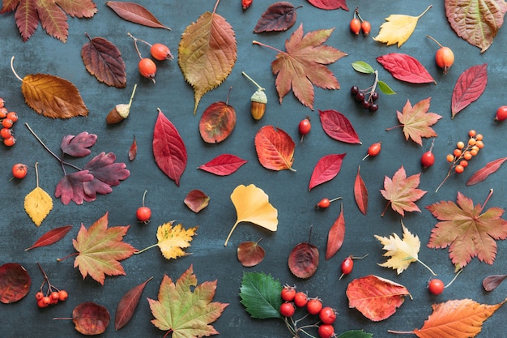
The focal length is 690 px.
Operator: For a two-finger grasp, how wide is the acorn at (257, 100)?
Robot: 1.4 centimeters.
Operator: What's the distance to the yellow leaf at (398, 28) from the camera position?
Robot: 60.9 centimeters.
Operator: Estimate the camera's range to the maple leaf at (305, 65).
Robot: 60.4 centimeters.
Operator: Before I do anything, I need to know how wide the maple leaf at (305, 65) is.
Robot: 7.4 centimeters.
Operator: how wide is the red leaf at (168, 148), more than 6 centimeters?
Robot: No.
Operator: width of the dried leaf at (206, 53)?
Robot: 5.1 centimeters.
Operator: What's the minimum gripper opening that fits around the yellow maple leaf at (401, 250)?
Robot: 3.7 centimeters.
